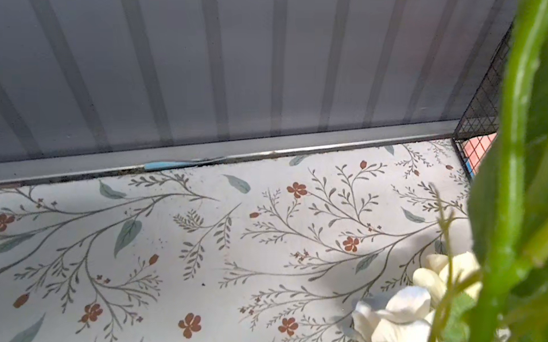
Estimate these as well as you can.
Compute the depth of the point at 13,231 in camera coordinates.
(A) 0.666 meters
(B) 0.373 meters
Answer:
B
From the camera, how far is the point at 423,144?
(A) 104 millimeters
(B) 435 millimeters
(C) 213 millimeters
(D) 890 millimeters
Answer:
B
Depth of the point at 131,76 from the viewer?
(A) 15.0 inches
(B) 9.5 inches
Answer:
A
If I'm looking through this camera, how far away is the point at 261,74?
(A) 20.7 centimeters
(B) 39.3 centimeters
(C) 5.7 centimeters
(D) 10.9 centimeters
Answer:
B
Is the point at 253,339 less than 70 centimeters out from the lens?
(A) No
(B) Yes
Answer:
B
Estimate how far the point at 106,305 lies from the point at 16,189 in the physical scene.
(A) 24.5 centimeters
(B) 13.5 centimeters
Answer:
B
